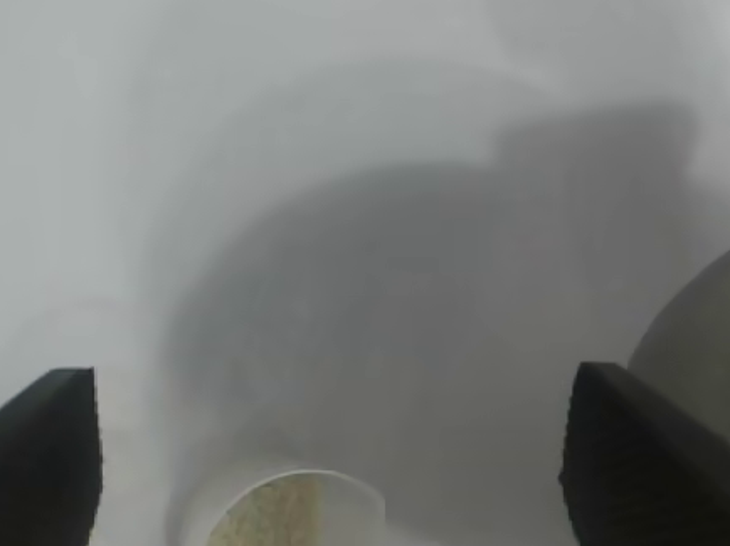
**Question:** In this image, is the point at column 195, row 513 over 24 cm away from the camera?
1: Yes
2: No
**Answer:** 1

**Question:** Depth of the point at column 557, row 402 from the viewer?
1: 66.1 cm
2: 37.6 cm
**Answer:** 2

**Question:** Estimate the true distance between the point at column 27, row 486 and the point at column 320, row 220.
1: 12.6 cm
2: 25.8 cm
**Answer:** 2

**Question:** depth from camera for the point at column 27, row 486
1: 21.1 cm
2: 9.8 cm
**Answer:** 2

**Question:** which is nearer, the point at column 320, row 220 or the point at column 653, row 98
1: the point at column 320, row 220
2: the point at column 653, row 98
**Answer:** 1

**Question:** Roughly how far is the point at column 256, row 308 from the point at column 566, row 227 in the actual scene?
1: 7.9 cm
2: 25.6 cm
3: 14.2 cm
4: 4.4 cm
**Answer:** 3

